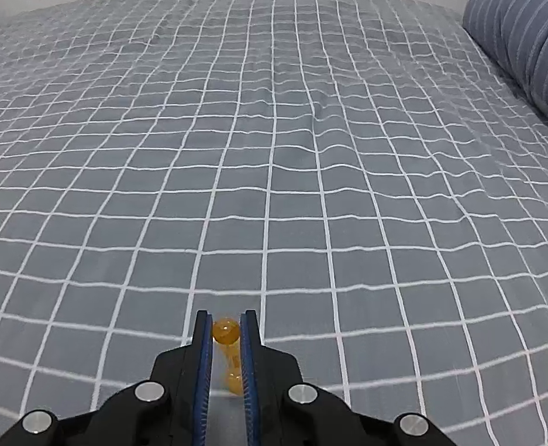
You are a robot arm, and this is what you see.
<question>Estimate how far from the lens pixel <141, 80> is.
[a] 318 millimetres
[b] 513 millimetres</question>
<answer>[b]</answer>
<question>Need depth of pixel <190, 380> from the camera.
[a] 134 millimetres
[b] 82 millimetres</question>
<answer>[b]</answer>
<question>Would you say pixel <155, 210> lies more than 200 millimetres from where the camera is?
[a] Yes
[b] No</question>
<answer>[a]</answer>
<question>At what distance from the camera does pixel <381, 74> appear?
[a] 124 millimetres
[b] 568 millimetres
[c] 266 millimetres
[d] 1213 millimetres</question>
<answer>[b]</answer>
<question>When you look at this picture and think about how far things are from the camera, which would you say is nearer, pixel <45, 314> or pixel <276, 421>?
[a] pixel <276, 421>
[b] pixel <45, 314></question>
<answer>[a]</answer>
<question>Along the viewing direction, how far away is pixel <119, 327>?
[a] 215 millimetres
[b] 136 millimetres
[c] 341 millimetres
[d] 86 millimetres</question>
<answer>[a]</answer>
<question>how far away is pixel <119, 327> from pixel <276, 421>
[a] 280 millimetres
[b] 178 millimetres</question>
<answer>[b]</answer>
